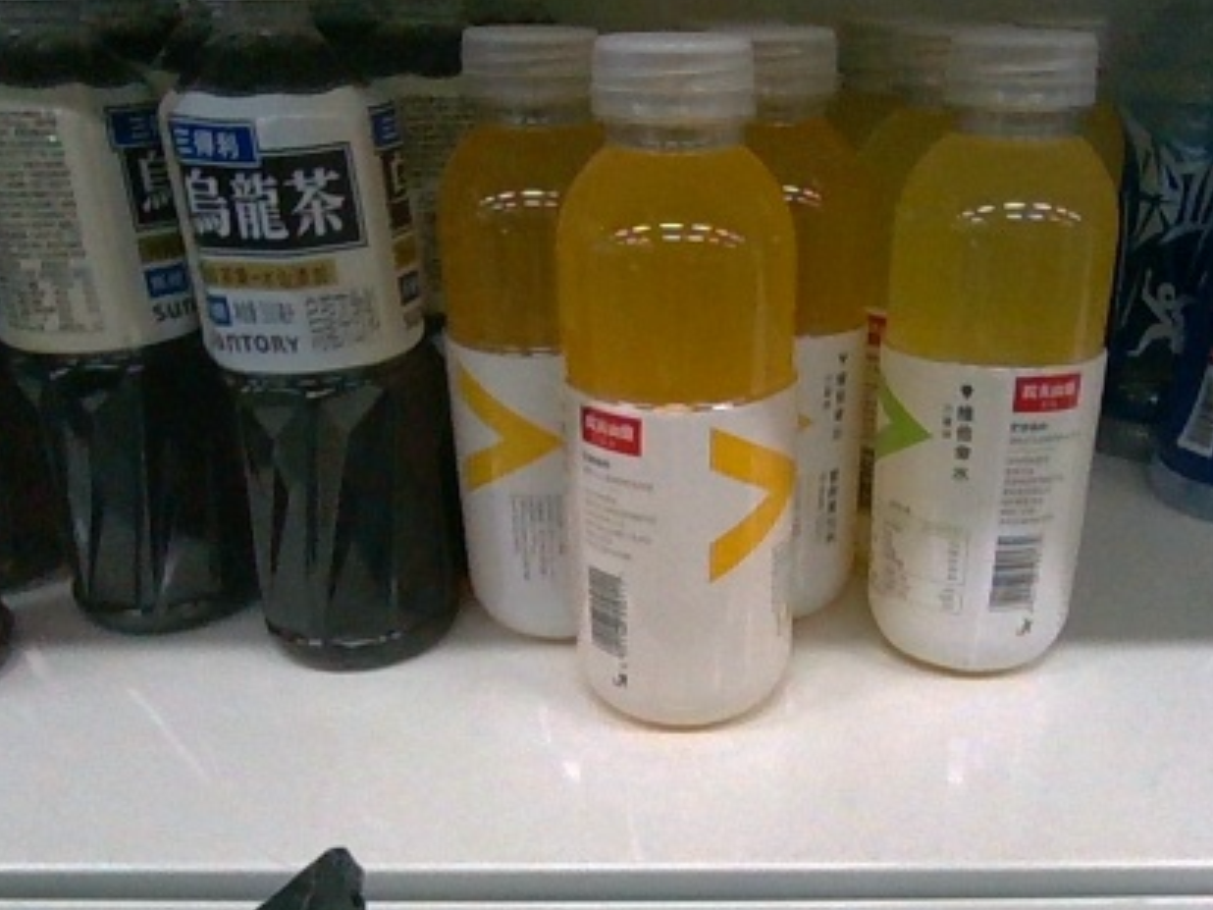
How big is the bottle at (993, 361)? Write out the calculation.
Real size ≈ 18.0 cm
Edge pixels: (967, 671), (1022, 31)
Apparent size = √((1022 - 967)² + (671 - 31)²) = 642 px
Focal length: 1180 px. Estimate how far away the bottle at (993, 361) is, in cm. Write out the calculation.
Depth = focal length × real size / apparent size = 1180 × 18.0 / 642 = 33.1 cm
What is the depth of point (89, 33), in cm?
32.8
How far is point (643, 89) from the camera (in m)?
0.272
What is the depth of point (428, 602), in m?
0.377
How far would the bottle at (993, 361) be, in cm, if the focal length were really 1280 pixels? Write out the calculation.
Depth = focal length × real size / apparent size = 1280 × 18.0 / 642 = 35.9 cm
